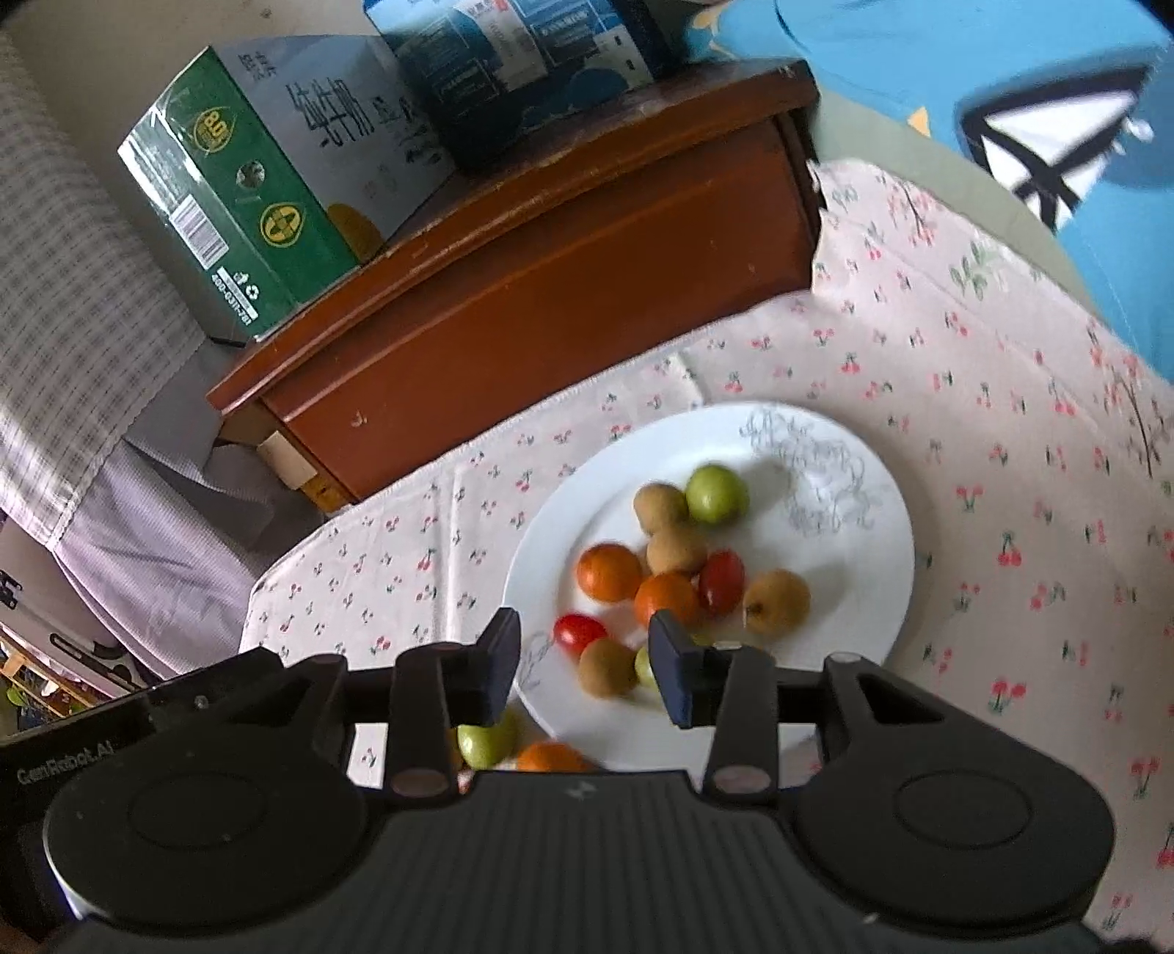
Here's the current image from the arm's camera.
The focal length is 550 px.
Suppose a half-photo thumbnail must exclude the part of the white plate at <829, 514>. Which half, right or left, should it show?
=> left
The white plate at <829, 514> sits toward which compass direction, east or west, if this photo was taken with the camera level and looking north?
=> east
